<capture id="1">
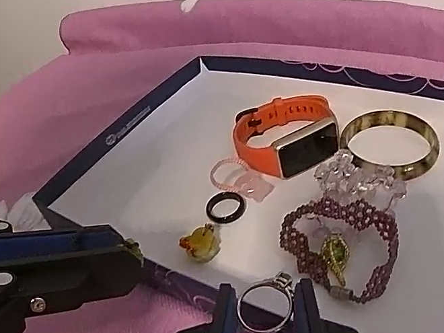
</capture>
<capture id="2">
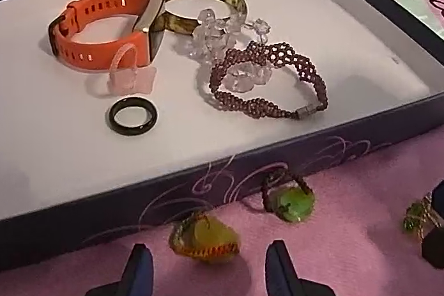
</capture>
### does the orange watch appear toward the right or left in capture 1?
right

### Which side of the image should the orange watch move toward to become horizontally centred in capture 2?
right

